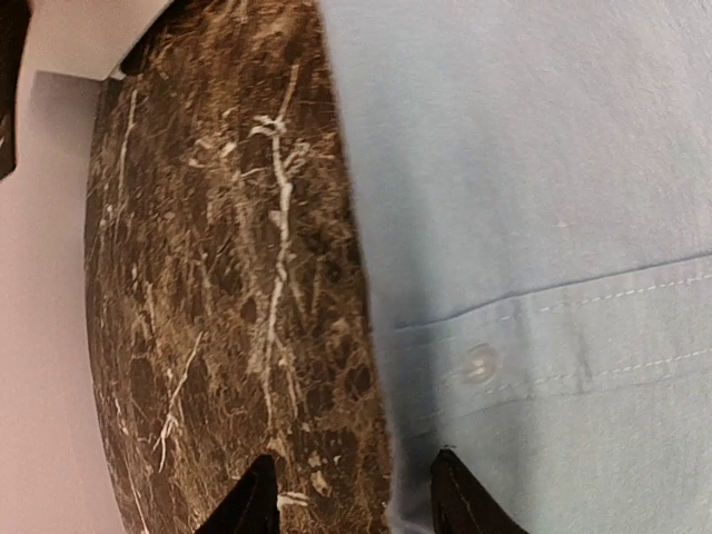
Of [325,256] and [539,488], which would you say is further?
[325,256]

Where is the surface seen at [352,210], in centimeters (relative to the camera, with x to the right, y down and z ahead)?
(0.3, -2.9, 19.0)

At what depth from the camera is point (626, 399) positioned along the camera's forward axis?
0.08 m

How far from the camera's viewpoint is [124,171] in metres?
0.36

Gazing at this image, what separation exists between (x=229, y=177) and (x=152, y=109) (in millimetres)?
174

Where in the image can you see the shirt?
[535, 223]

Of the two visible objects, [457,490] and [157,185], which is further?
[157,185]

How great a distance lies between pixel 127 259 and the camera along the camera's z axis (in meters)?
0.34

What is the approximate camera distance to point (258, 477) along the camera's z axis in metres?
0.08

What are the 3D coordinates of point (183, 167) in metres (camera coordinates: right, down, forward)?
(-0.132, -0.081, 0.282)

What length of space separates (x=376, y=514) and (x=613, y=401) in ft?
0.47

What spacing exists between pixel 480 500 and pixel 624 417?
49mm

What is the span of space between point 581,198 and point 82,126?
2.072ft

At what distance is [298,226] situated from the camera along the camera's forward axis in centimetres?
20.9

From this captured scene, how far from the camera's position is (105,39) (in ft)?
1.04

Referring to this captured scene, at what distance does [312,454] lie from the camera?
0.20 metres

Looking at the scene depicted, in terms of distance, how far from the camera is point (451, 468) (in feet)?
0.26

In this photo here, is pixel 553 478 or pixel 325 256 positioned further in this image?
pixel 325 256
